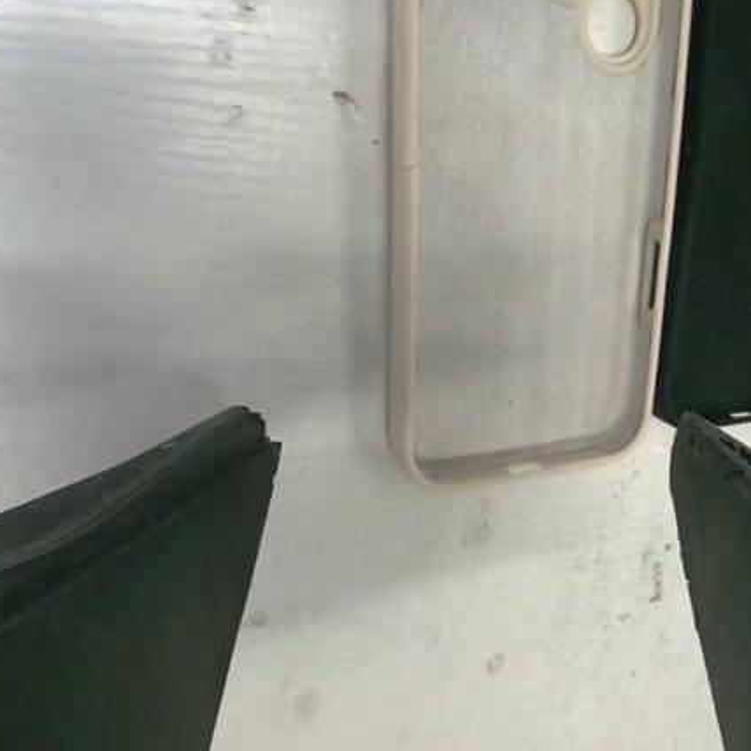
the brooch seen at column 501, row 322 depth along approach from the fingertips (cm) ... not in view
